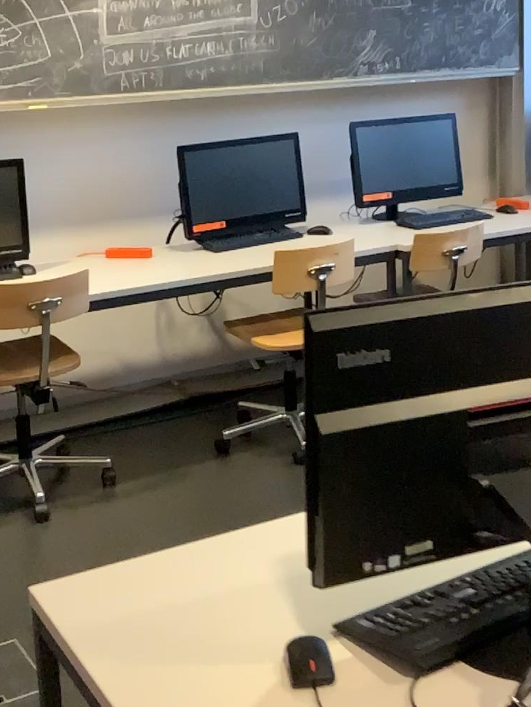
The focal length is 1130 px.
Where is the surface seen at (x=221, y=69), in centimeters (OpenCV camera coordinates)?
(-18, -121, 471)

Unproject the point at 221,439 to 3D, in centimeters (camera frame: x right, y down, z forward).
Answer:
(-17, 34, 457)

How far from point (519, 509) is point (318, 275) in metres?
2.61

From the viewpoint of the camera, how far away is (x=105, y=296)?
4108mm

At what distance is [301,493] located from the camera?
5.20ft

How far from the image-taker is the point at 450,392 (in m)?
1.59

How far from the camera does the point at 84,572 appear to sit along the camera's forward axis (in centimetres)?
185

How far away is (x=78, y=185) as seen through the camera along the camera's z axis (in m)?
4.79

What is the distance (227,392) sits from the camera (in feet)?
16.4

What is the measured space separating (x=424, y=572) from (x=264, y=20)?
3.55 meters

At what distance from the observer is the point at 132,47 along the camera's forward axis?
14.8ft

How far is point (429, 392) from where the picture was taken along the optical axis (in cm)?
158

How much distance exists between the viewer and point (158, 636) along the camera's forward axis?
1.65 metres

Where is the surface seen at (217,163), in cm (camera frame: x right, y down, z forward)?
(-20, -78, 465)
